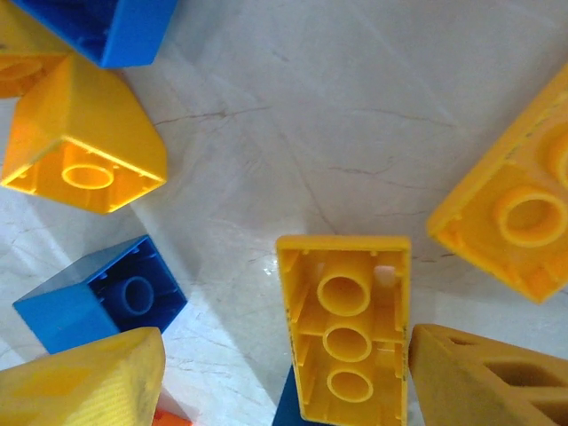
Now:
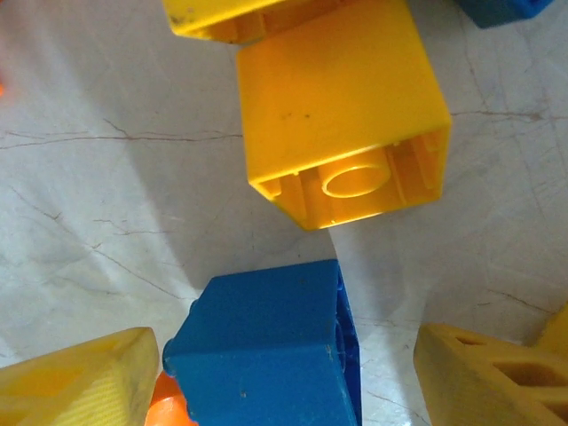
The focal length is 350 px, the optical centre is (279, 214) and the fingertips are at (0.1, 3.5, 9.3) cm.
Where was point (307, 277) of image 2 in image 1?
[122, 248]
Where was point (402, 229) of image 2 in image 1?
[178, 207]
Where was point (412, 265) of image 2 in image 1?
[195, 235]
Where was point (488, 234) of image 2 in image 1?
[231, 204]
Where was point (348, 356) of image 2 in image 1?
[163, 307]
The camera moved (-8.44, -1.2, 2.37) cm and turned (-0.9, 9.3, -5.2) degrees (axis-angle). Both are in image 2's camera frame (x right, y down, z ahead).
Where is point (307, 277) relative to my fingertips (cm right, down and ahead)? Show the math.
Match in image 1: (122, 248)
Lens distortion: small
With the camera's turn undone = (122, 248) rotated by (0.9, -9.3, 5.2) degrees = (45, 227)
Disparity in x = 45 − 307 = -262 px
Pixels from centre = 45 − 279 = -234 px
Depth = (focal length × move right − pixels from centre × move ahead) ÷ disparity = (350 × (-8.44) − (-234) × 2.37) ÷ (-262) = (-2954 − (-554.58)) ÷ (-262) = -2399.42 ÷ (-262) = 9.2 cm
Right of the camera = (x − centre x) × depth ÷ focal length = (307 − 279) × 9.2 ÷ 350 = 0.7 cm
Down from the camera = (y − centre y) × depth ÷ focal length = (277 − 214) × 9.2 ÷ 350 = 1.7 cm
Offset = (right, down, depth) − fingertips = (0.7, 1.7, 9.2) − (0.1, 3.5, 9.3) = (0.6, -1.8, -0.1) cm
Between the fingers? maybe
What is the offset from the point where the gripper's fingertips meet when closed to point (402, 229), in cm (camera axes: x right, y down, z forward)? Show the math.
Match in image 1: (178, 207)
Lens distortion: small
With the camera's turn undone = (178, 207) rotated by (0.9, -9.3, 5.2) degrees = (114, 188)
Disparity in x = 114 − 402 = -288 px
Pixels from centre = 114 − 279 = -165 px
Depth = (focal length × move right − pixels from centre × move ahead) ÷ disparity = (350 × (-8.44) − (-165) × 2.37) ÷ (-288) = (-2954 − (-391.05)) ÷ (-288) = -2562.95 ÷ (-288) = 8.9 cm
Right of the camera = (x − centre x) × depth ÷ focal length = (402 − 279) × 8.9 ÷ 350 = 3.1 cm
Down from the camera = (y − centre y) × depth ÷ focal length = (229 − 214) × 8.9 ÷ 350 = 0.4 cm
Offset = (right, down, depth) − fingertips = (3.1, 0.4, 8.9) − (0.1, 3.5, 9.3) = (3.0, -3.1, -0.4) cm
Between the fingers? no
